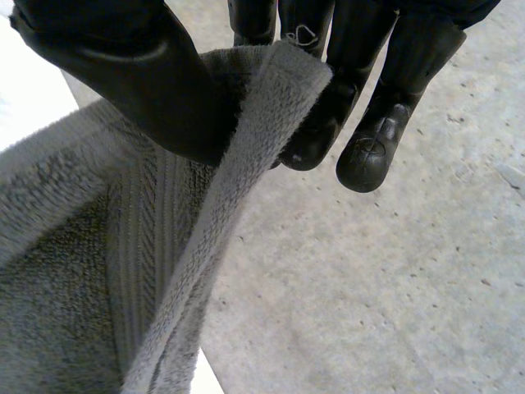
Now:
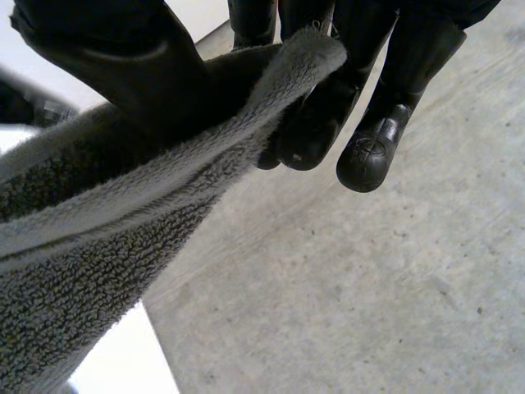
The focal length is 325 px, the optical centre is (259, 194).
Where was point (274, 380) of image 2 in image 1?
[299, 302]
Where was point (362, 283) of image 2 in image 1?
[408, 183]
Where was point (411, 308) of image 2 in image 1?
[472, 208]
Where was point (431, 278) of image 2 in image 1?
[498, 170]
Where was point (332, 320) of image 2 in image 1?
[369, 229]
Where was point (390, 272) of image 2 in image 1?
[444, 166]
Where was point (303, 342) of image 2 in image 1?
[333, 257]
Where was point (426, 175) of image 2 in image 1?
[493, 40]
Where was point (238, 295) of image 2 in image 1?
[251, 208]
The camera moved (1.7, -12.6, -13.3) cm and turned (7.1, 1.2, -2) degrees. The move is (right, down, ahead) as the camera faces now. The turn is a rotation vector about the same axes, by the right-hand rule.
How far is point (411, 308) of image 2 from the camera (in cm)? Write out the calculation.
In image 1: (472, 208)
Lens distortion: small
With the camera's turn undone = (472, 208) rotated by (-7.1, -1.2, 2) degrees = (464, 256)
Parallax in x = 464 - 411 = 53 px
Pixels from centre = 464 - 259 = 205 px
Depth = (focal length * move right - pixels from centre * move ahead) / parallax = (325 * 1.7 - 205 * (-13.3)) / 53 = (552.5 - (-2726.5)) / 53 = 3279 / 53 = 61.9 cm
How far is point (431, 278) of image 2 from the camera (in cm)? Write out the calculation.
In image 1: (498, 170)
Lens distortion: small
With the camera's turn undone = (498, 170) rotated by (-7.1, -1.2, 2) degrees = (488, 218)
Parallax in y = 218 - 278 = -60 px
Pixels from centre = 218 - 194 = 24 px
Depth = (focal length * move down - pixels from centre * move ahead) / parallax = (325 * (-12.6) - 24 * (-13.3)) / (-60) = (-4095 - (-319.2)) / (-60) = -3775.8 / (-60) = 62.9 cm
